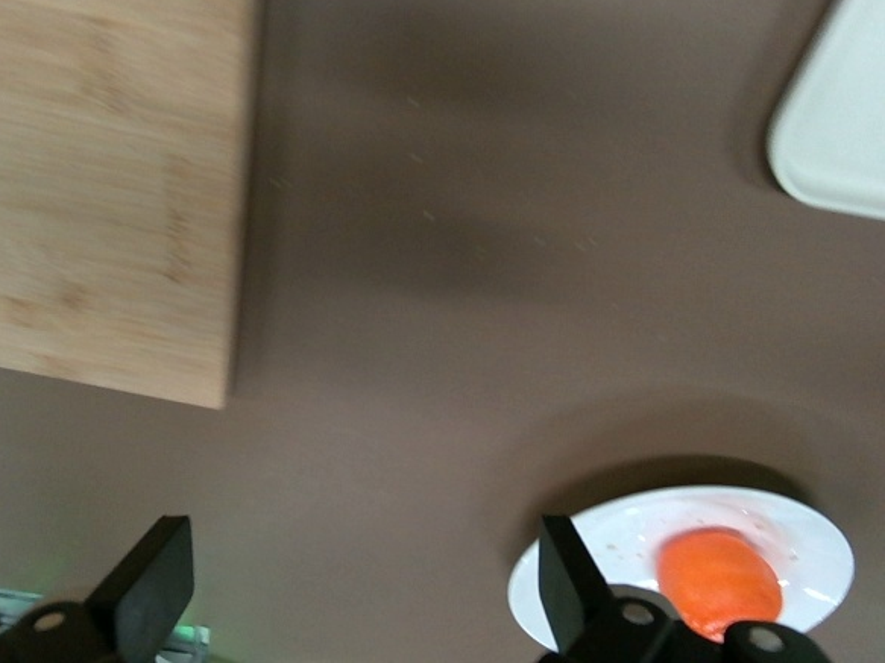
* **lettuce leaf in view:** false
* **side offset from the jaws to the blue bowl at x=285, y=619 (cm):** not in this picture
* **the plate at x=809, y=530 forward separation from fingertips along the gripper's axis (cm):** 20.0
